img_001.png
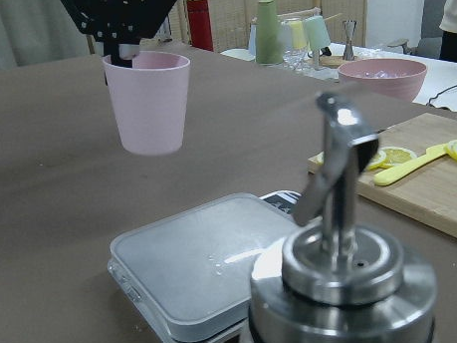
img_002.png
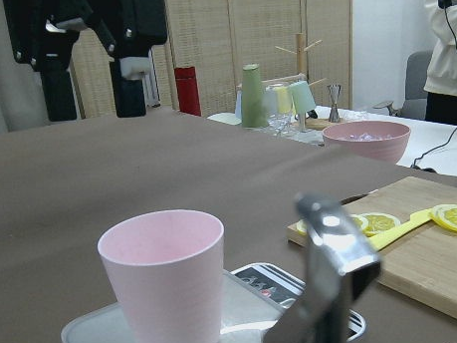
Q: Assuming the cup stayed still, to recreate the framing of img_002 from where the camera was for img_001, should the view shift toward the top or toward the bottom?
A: toward the top
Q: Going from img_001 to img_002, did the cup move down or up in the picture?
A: down
